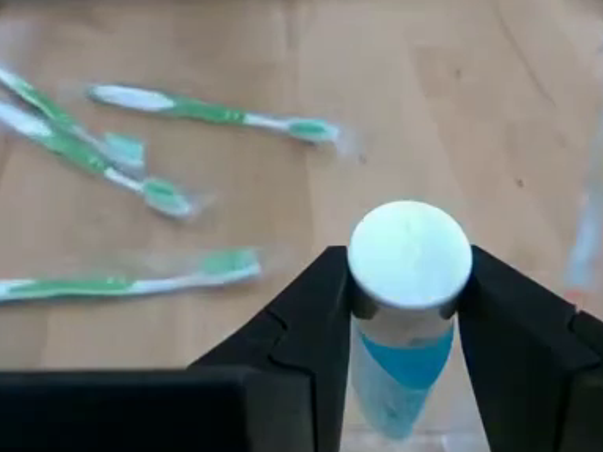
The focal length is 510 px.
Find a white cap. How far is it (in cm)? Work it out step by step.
Position in the image: (410, 248)
Edges: (348, 255), (471, 255)
Apparent size = 471 − 348 = 123 px
Actual size ≈ 2.2 cm
Depth = focal length × actual size ÷ apparent size = 510 × 2.2 ÷ 123 = 9.1 cm
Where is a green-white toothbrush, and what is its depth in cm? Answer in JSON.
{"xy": [309, 129], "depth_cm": 33.1}
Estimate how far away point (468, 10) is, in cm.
44.3
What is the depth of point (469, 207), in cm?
30.9
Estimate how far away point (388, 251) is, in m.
0.09
